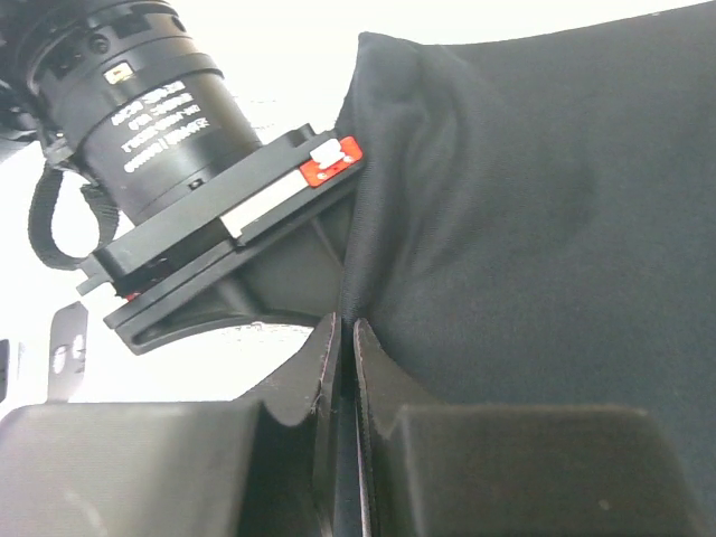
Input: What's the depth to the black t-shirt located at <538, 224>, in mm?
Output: 173 millimetres
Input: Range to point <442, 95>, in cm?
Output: 17.3 centimetres
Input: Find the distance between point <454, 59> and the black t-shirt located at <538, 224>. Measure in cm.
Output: 7.5 centimetres
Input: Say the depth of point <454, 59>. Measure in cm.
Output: 17.7 centimetres
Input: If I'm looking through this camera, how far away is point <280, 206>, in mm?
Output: 137 millimetres
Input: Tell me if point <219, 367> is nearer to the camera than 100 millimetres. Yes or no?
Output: No
